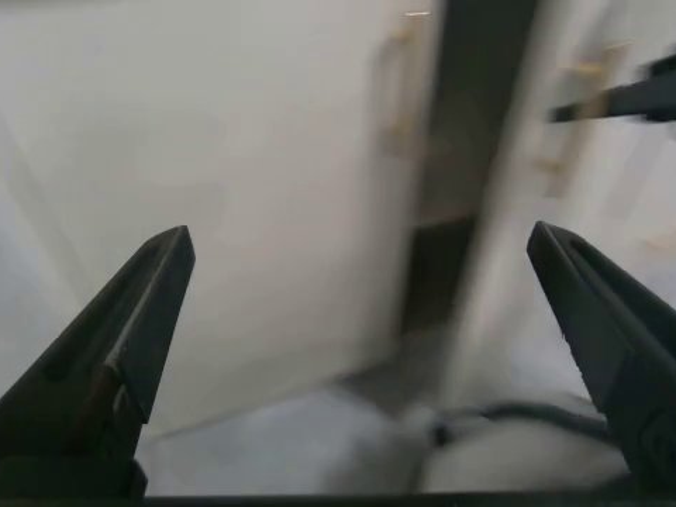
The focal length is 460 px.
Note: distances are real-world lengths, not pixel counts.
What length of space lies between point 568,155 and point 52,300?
66.8 centimetres

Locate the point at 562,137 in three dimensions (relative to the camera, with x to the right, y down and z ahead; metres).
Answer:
(0.300, -0.155, 0.618)

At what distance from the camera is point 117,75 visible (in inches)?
13.99

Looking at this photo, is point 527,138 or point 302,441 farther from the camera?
point 302,441

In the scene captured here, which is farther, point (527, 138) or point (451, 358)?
point (451, 358)

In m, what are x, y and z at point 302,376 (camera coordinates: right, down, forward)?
(-0.060, 0.207, 0.771)

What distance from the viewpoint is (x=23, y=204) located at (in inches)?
15.30

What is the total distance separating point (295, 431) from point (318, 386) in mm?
100

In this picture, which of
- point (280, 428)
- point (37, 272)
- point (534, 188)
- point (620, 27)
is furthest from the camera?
point (280, 428)

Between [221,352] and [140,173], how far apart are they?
0.309 metres

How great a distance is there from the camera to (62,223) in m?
0.414

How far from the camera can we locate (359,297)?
681 mm

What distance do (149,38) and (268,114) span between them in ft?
0.388

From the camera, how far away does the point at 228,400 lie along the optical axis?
2.400ft

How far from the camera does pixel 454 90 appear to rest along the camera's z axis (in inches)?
19.63

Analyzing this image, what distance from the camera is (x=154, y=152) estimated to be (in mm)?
408

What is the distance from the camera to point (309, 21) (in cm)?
38.9

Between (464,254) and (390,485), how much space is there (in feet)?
1.361

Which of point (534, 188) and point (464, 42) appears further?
point (534, 188)

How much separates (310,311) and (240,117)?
1.049ft

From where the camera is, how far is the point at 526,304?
0.912 metres

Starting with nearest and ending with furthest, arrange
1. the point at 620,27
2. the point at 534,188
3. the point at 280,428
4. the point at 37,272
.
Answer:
1. the point at 37,272
2. the point at 620,27
3. the point at 534,188
4. the point at 280,428

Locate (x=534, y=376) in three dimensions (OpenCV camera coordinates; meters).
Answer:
(0.392, 0.246, 0.920)
